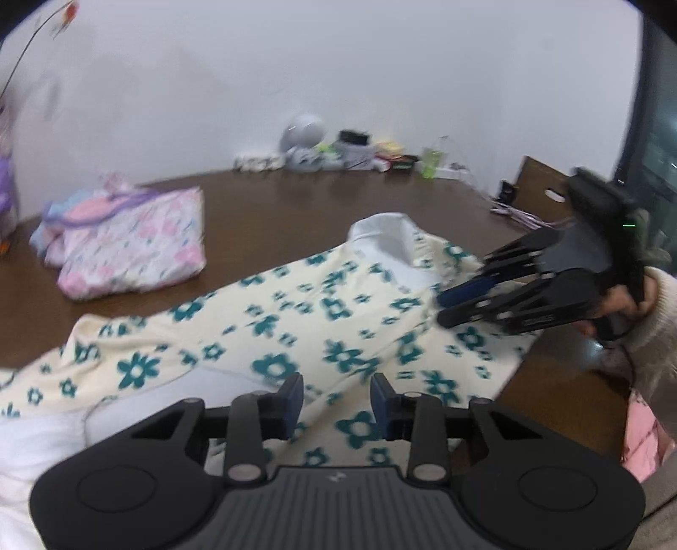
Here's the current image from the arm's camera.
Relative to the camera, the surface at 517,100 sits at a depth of 110.9 cm.
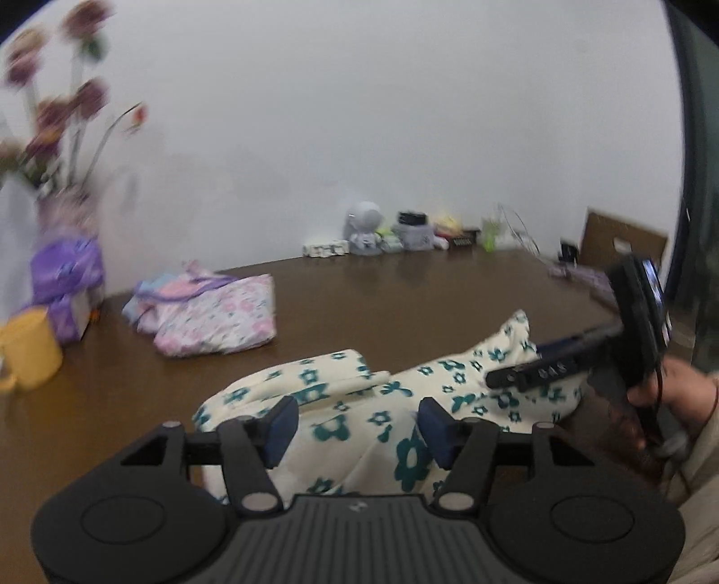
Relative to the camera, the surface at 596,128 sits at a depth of 109.6 cm.
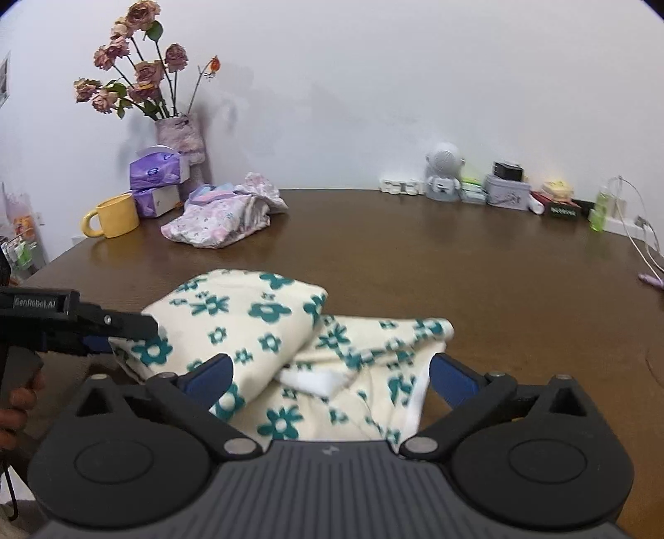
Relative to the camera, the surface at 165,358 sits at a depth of 19.0 cm.
